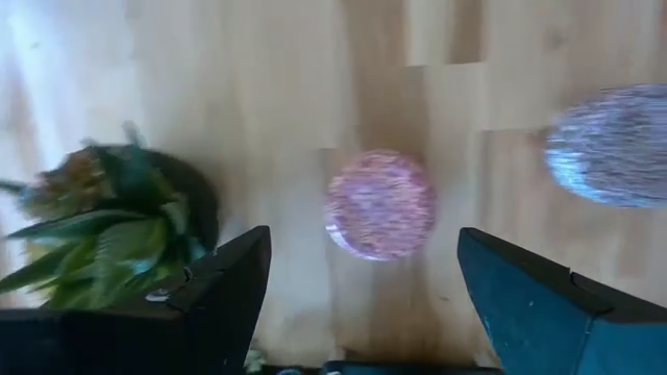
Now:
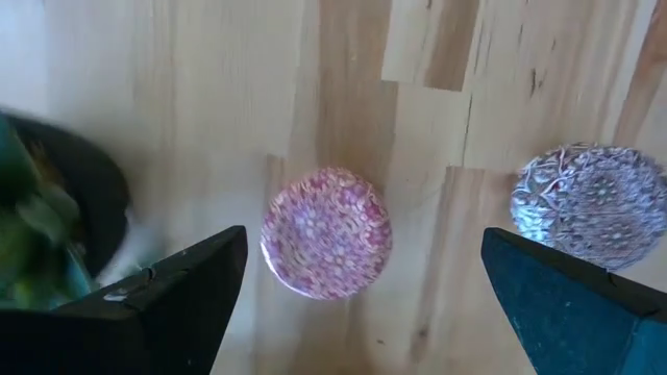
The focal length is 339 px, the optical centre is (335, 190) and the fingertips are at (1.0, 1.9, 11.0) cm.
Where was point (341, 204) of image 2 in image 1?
[388, 177]
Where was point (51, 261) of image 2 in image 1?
[180, 249]
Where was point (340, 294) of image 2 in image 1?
[400, 254]
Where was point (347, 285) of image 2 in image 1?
[405, 246]
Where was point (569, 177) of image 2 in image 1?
[600, 120]
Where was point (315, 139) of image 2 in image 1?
[357, 128]
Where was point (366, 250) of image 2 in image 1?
[416, 213]
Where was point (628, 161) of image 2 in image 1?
[659, 95]
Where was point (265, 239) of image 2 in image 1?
[331, 215]
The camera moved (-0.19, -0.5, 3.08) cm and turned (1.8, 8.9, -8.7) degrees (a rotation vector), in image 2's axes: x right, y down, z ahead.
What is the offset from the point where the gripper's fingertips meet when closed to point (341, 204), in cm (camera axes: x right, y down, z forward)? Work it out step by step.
Same point in image 1: (388, 177)
Lens distortion: small
With the camera's turn undone = (388, 177) rotated by (-1.8, -8.9, 8.7) degrees = (336, 192)
Parallax in y = 192 − 204 = -12 px
Pixels from centre = 192 − 190 = 2 px
Depth = (focal length × move down − pixels from centre × move ahead) / parallax = (339 × (-0.5) − 2 × 3.08) / (-12) = (-169.5 − 6.16) / (-12) = -175.66 / (-12) = 14.6 cm
Right of the camera = (x − centre x) × depth / focal length = (341 − 335) × 14.6 / 339 = 0.3 cm
Down from the camera = (y − centre y) × depth / focal length = (204 − 190) × 14.6 / 339 = 0.6 cm
Offset = (right, down, depth) − fingertips = (0.3, 0.6, 14.6) − (1.0, 1.9, 11.0) = (-0.7, -1.3, 3.6) cm
Between the fingers? no
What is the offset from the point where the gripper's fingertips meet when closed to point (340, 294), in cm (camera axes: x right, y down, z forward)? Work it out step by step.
Same point in image 1: (400, 254)
Lens distortion: small
With the camera's turn undone = (400, 254) rotated by (-1.8, -8.9, 8.7) degrees = (336, 269)
Parallax in y = 269 − 294 = -25 px
Pixels from centre = 269 − 190 = 79 px
Depth = (focal length × move down − pixels from centre × move ahead) / parallax = (339 × (-0.5) − 79 × 3.08) / (-25) = (-169.5 − 243.32) / (-25) = -412.82 / (-25) = 16.5 cm
Right of the camera = (x − centre x) × depth / focal length = (340 − 335) × 16.5 / 339 = 0.2 cm
Down from the camera = (y − centre y) × depth / focal length = (294 − 190) × 16.5 / 339 = 5.1 cm
Offset = (right, down, depth) − fingertips = (0.2, 5.1, 16.5) − (1.0, 1.9, 11.0) = (-0.8, 3.2, 5.5) cm
Between the fingers? no
